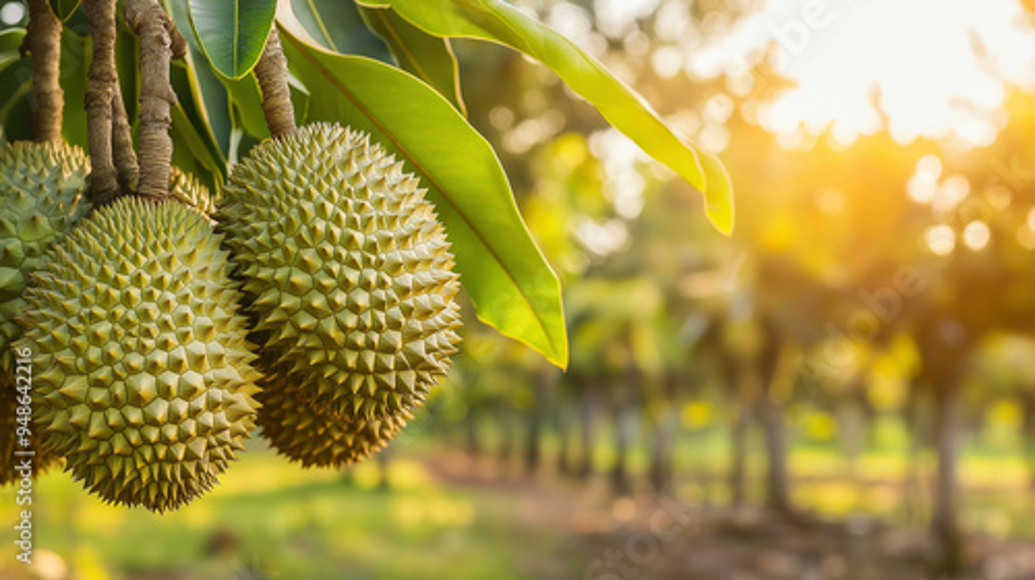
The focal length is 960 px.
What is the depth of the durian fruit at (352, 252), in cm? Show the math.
Edges: (340, 123), (340, 416)
Real size ≈ 28.7 cm
Size in the image = 416 − 123 = 293 px
Depth = focal length × real size ÷ size in the image = 960 × 28.7 ÷ 293 = 94.0 cm
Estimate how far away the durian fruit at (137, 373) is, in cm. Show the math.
Edges: (135, 196), (135, 507)
Real size ≈ 28.1 cm
Size in the image = 507 − 196 = 311 px
Depth = focal length × real size ÷ size in the image = 960 × 28.1 ÷ 311 = 86.7 cm
